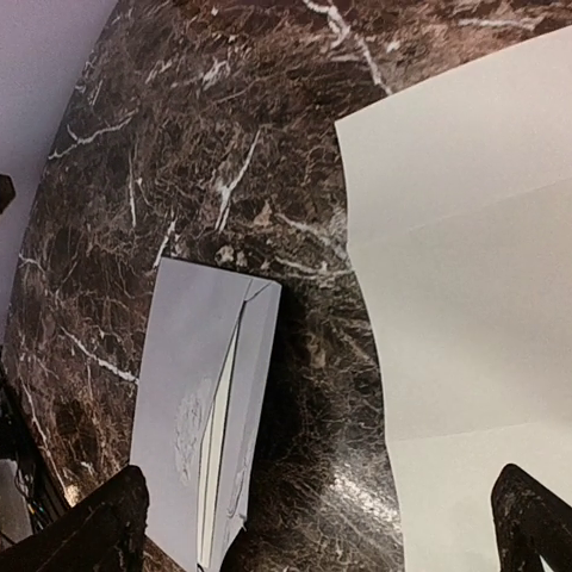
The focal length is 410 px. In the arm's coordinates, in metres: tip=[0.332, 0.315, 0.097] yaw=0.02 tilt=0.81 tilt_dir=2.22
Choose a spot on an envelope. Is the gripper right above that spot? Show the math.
Envelope: pixel (209, 339)
Going straight down, the gripper lands at: (426, 435)
Offset right in the image ≈ -0.132 m
Offset up in the image ≈ 0.048 m
Image right, in the arm's axes = (cos(yaw), sin(yaw)) = (cos(0.02), sin(0.02)) = (1.000, 0.020)
Image up, in the arm's axes = (-sin(yaw), cos(yaw)) = (-0.020, 1.000)
Move = offset right × image right + offset up × image up = -0.132 × (1.000, 0.020) + 0.048 × (-0.020, 1.000) = (-0.133, 0.045) m
New position = tip + move = (0.332, 0.315) + (-0.133, 0.045) = (0.199, 0.360) m
Distance to move = √((-0.133)² + 0.045²) = 0.140 m
Lined up (within 0.02 m)? 0.140 ≥ 0.02, so no
